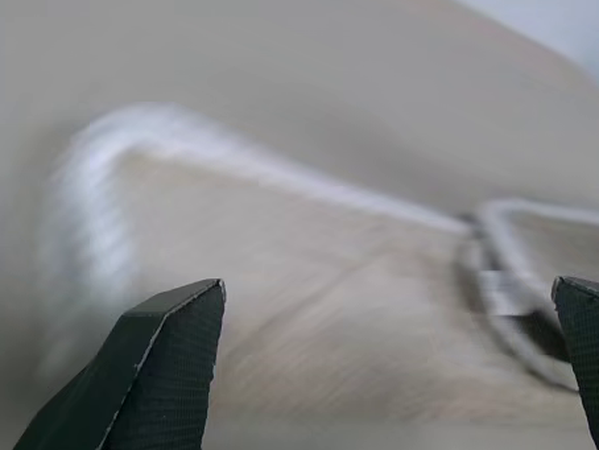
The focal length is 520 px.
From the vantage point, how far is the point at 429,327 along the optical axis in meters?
0.198

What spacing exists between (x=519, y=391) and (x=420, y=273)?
0.204 feet

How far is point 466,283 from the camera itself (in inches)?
9.09

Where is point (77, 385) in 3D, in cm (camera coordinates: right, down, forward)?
(-2.8, 2.0, 6.7)

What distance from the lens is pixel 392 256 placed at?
224 millimetres

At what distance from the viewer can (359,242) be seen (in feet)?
0.730

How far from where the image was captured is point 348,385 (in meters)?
0.163

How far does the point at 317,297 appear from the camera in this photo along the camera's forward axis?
18.5 cm

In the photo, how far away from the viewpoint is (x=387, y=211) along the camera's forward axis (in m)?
0.252

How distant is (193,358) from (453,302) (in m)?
0.153

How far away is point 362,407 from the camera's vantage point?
15.8 centimetres

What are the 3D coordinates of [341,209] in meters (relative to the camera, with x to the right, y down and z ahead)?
(0.019, -0.007, 0.238)

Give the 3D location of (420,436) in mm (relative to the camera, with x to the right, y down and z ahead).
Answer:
(38, 67, 158)

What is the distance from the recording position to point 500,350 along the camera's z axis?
0.205m
